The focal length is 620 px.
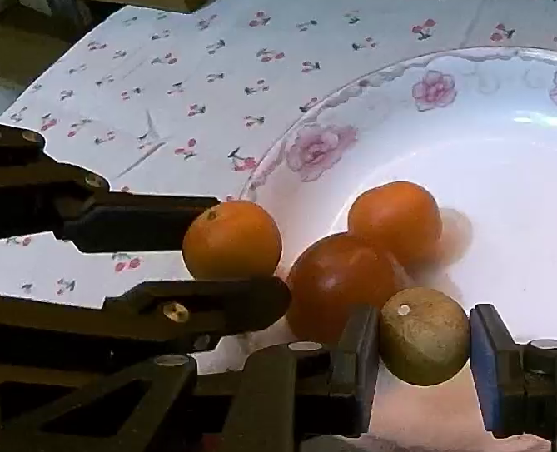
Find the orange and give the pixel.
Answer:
[233, 241]

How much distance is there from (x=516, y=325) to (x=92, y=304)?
18.5cm

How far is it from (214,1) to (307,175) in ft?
0.727

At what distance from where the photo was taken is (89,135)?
35.9cm

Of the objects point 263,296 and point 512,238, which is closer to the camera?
point 263,296

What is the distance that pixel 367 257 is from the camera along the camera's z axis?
0.625ft

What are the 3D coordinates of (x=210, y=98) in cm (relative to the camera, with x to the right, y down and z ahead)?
(-4.0, -7.1, 34.5)

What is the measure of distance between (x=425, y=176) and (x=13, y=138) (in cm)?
16.3

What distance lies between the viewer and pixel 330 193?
25.7cm

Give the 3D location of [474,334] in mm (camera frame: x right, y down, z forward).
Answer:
(41, 24, 125)

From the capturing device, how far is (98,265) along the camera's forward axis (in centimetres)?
29.2

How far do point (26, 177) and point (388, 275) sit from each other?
11.3 centimetres

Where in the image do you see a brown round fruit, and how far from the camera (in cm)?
(425, 337), 13.4 cm

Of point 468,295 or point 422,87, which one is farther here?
point 422,87

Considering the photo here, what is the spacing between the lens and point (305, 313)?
0.632 feet

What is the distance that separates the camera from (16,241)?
1.053ft

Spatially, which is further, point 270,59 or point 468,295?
point 270,59

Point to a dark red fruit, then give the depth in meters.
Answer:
[341,283], 0.187 meters

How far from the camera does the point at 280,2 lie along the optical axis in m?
0.387

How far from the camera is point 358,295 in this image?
18.6cm
